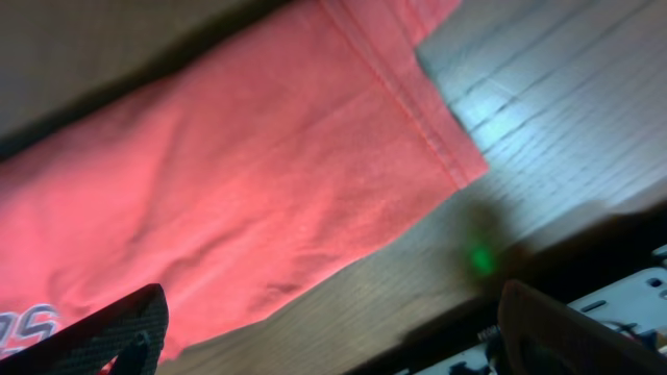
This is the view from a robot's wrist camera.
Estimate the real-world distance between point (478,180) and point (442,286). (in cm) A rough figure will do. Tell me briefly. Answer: Close to 10 centimetres.
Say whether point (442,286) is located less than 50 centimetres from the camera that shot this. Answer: yes
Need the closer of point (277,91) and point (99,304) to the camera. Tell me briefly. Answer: It looks like point (277,91) is nearer.
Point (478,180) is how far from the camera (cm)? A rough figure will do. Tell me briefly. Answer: Estimated at 19 centimetres.
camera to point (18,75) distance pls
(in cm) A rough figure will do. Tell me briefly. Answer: 17 centimetres.
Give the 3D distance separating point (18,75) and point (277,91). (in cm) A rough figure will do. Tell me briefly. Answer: They're about 13 centimetres apart.
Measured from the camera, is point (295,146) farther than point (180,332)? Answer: no
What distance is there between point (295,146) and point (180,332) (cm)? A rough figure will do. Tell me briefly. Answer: roughly 24 centimetres
